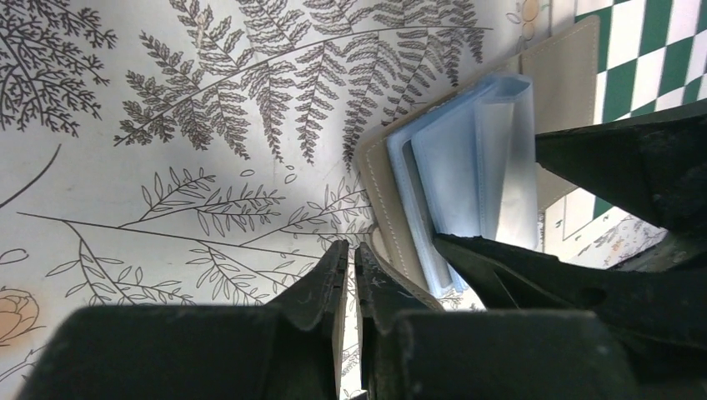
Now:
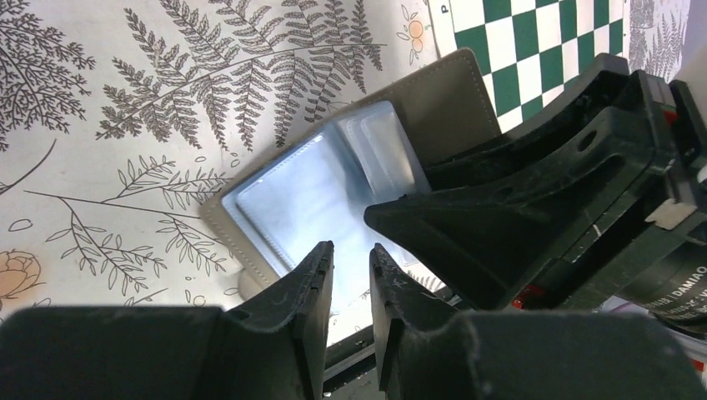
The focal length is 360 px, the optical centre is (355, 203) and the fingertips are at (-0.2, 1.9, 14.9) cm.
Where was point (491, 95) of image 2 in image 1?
[599, 99]
